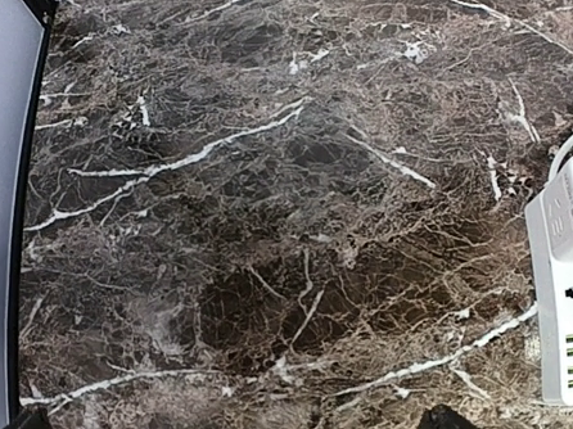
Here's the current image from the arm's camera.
### Give me the range from the camera to point (228, 420).
A) 0.79 m
B) 0.29 m
C) 0.48 m
D) 1.31 m
B) 0.29 m

### In this picture, how far from the camera is point (67, 100)?
A) 1.30 m
B) 2.28 m
C) 0.74 m
D) 0.42 m
D) 0.42 m

### What depth would a depth sensor at the camera report for point (289, 403)?
A) 0.49 m
B) 1.37 m
C) 0.82 m
D) 0.29 m
D) 0.29 m

